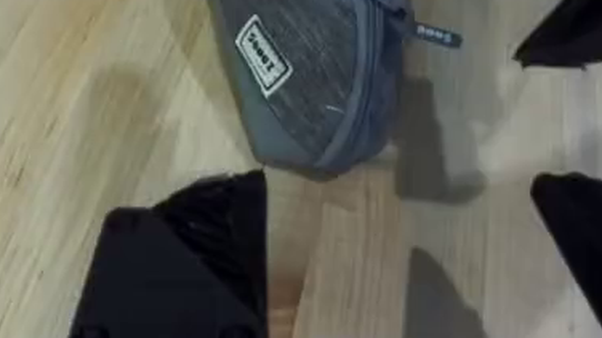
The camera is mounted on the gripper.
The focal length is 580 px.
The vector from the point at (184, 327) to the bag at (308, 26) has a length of 18.6 cm.
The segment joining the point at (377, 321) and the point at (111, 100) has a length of 17.5 cm.
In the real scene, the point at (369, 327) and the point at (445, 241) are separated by 6.5 cm, point to point.
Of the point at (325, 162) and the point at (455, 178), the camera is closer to the point at (325, 162).
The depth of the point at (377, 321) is 28.5 cm.
